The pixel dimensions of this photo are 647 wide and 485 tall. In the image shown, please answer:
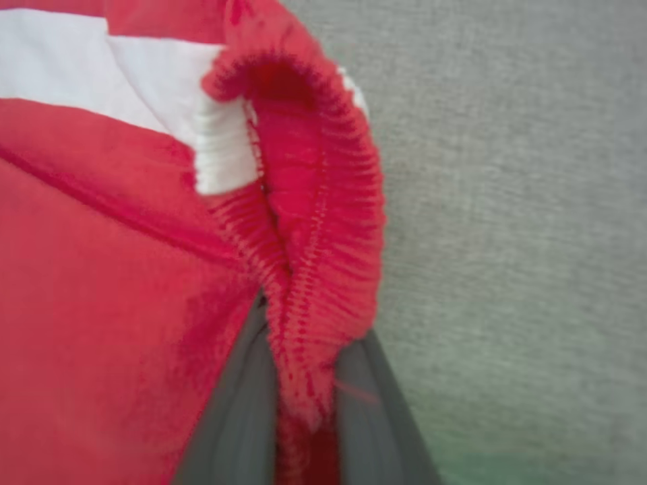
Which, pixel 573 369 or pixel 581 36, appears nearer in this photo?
pixel 573 369

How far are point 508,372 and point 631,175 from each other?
0.234 ft

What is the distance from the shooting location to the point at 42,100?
11.3 cm

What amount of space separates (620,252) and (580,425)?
50 mm

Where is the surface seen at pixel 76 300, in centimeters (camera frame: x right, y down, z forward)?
(-7.6, 1.8, 9.8)

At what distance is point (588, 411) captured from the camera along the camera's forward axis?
3.50 inches

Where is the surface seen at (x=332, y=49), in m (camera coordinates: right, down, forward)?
(0.003, -0.070, 0.117)

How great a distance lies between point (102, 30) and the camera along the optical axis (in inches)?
4.43

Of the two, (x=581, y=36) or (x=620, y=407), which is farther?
(x=581, y=36)

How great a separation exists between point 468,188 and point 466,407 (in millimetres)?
63

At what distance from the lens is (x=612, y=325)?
0.302 feet

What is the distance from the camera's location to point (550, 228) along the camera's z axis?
98mm

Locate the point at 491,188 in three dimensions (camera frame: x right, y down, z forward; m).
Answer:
(0.051, -0.017, 0.102)

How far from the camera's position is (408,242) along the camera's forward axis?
10.1cm

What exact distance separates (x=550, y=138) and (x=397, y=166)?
4.9cm

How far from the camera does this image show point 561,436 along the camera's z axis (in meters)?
0.088

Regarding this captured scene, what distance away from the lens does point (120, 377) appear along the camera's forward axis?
88 millimetres

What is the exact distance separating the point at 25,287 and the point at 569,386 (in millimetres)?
165

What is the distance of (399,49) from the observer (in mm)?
116

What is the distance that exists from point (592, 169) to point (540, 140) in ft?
0.057
